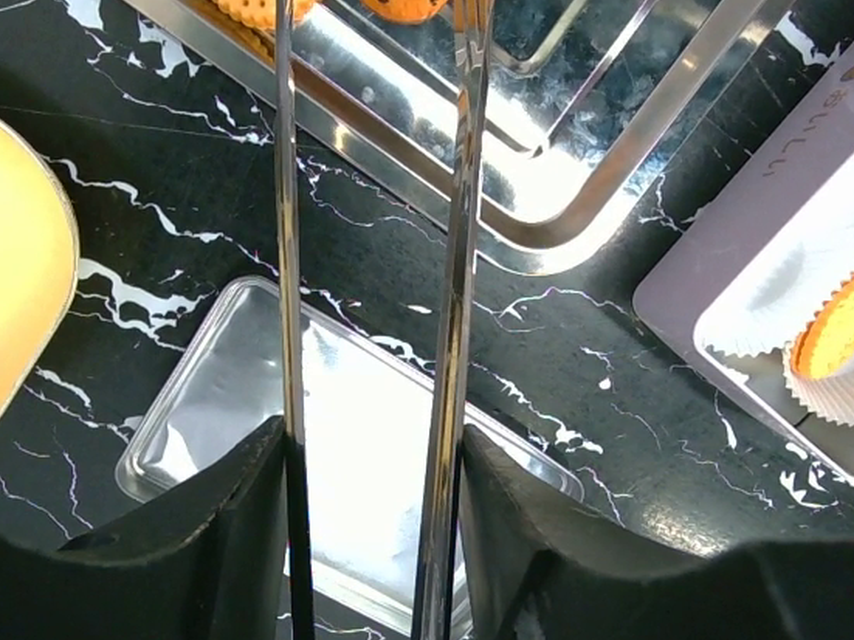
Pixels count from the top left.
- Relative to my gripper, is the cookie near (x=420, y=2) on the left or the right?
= right
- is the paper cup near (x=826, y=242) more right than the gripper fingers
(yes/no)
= Yes.
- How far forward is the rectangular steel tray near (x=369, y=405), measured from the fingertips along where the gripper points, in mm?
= 79
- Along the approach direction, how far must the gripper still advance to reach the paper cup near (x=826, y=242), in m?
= 0.107
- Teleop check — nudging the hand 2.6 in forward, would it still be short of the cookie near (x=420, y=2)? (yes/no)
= Yes.
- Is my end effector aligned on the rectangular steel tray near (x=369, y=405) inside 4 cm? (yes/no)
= No.
